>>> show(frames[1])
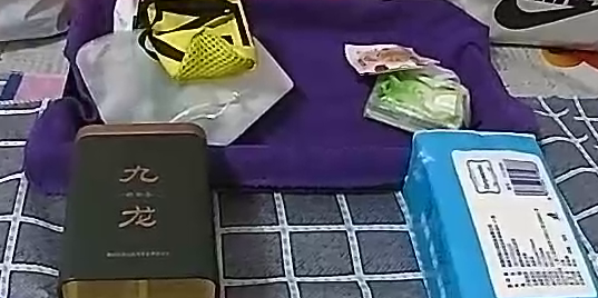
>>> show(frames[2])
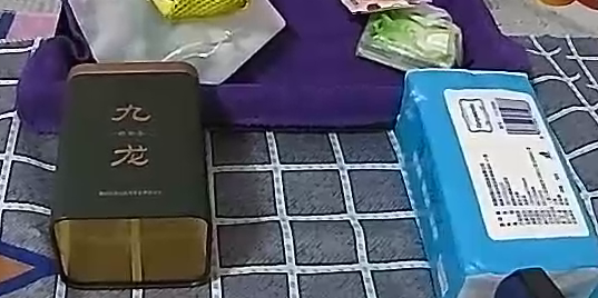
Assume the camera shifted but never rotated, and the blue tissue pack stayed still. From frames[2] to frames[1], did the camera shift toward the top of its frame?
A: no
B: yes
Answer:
B
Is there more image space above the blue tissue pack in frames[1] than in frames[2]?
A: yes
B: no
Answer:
A
